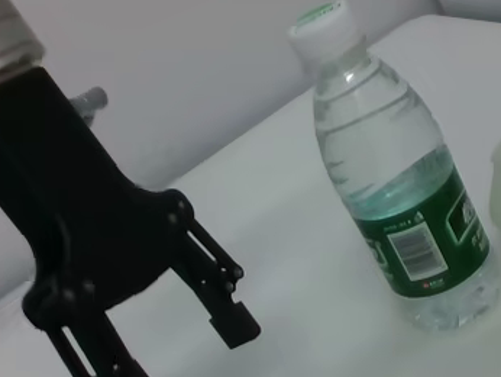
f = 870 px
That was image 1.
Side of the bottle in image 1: right.
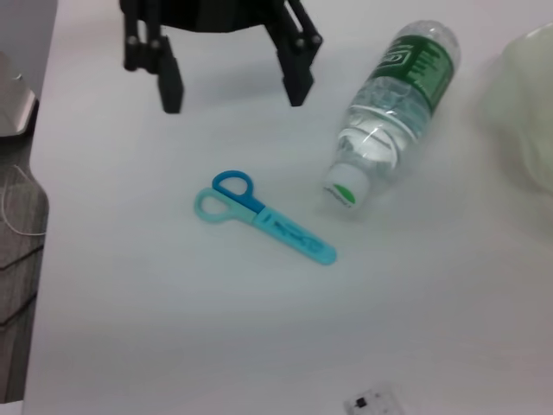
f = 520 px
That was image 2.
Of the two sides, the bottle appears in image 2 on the right.
